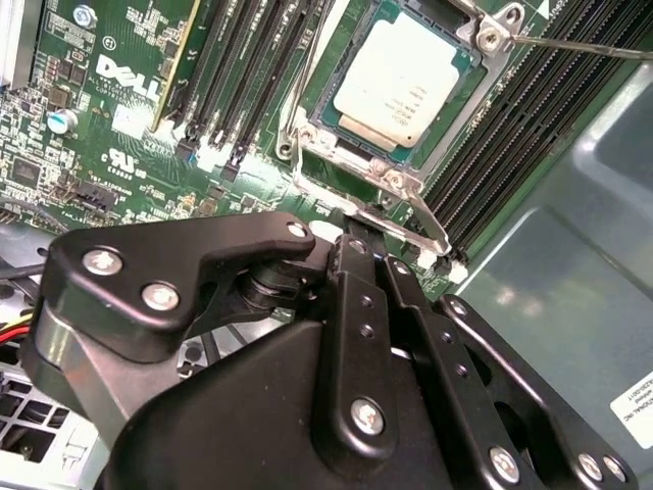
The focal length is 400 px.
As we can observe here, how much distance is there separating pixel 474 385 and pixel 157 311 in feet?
0.21

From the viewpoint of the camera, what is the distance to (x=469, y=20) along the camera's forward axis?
160 mm

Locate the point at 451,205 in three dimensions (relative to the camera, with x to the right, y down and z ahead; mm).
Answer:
(64, -19, 203)

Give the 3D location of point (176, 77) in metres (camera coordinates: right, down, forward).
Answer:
(-0.053, -0.058, 0.141)

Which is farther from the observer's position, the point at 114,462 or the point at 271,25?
the point at 271,25

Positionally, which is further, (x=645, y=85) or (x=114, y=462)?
(x=645, y=85)

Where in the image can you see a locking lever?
[417, 238]

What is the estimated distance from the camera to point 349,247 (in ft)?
0.43

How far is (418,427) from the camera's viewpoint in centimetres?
7.6

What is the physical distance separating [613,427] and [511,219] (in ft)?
0.35

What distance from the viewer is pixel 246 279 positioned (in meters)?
0.11

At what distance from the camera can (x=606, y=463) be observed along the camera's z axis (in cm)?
8.4

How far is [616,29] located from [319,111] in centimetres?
12.7

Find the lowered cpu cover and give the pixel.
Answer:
(307, 137)

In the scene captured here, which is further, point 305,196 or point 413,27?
point 305,196

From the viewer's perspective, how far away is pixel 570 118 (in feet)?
0.60

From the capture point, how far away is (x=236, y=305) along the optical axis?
0.351 feet

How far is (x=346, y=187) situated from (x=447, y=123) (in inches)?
2.17

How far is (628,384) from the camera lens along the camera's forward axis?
0.429ft
